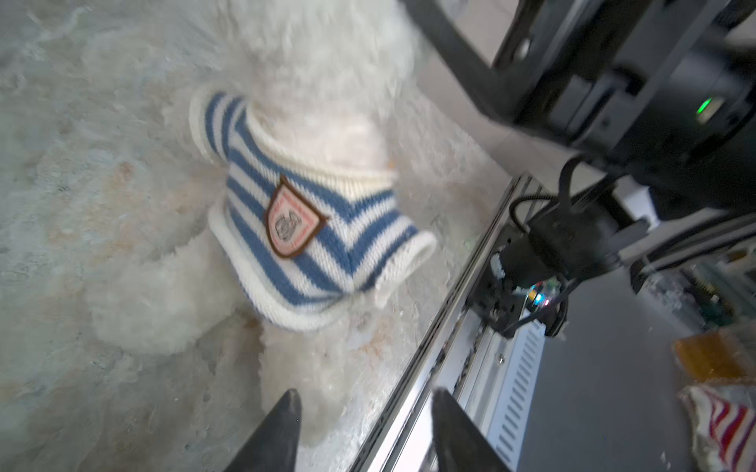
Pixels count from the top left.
The three-part move needed to put the fingertips on the blue-and-white striped shirt at (306,245) is 1.1 in to the left, 1.2 in up and 2.3 in forward.
The shield-shaped badge at (292,222) lies ahead of the gripper tips, along the gripper axis, by 2.6 in.
To be in line with the shield-shaped badge at (292,222), the fingertips should slide 1.4 in to the left.
